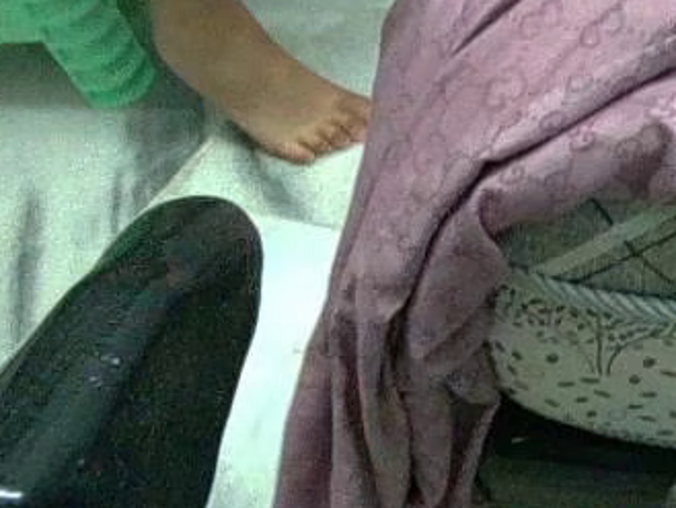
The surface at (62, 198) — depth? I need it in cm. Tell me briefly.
The depth of the surface at (62, 198) is 94.2 cm.
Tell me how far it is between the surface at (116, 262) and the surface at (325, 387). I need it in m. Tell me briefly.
The distance from the surface at (116, 262) to the surface at (325, 387) is 0.321 m.
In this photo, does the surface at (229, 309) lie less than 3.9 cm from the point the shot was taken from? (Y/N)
N
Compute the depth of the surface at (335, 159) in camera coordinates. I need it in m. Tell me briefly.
The surface at (335, 159) has a depth from the camera of 0.882 m.
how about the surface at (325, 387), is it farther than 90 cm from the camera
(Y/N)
N
